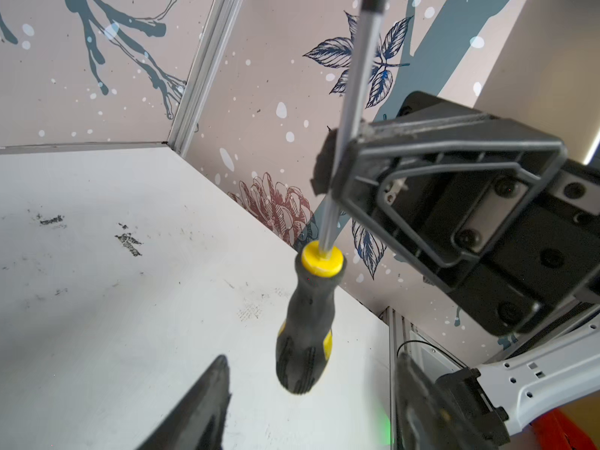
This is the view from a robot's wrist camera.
(1) From this vantage point, how far off is the spot at (x=96, y=397)?
Solution: approx. 25.0 cm
(2) Please tell me the depth of the spot at (x=529, y=29) as seen from the camera.
Solution: approx. 9.9 cm
(3) Could you work out the distance between the spot at (x=310, y=75) and the spot at (x=463, y=165)?
Solution: approx. 57.8 cm
(4) Judge whether the spot at (x=130, y=298) lies more than 21 cm away from the camera.
Solution: yep
(5) Is the spot at (x=463, y=165) less than 5 cm from the camera?
Solution: nope
(6) I'd like to know how much farther the spot at (x=310, y=75) is than the spot at (x=578, y=343) from where the camera is.
Solution: approx. 26.8 cm
(7) Determine whether the spot at (x=398, y=72) is located at a distance greater than 100 cm from the camera.
Solution: nope
